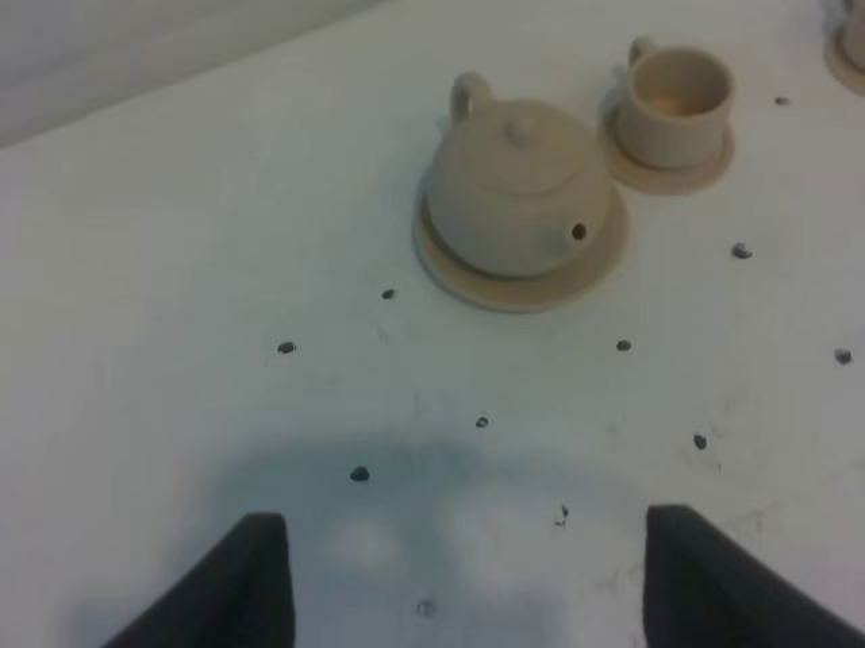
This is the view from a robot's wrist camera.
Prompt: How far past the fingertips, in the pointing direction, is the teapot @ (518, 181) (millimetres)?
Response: 253

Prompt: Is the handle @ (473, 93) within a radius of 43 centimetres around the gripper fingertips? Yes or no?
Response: yes

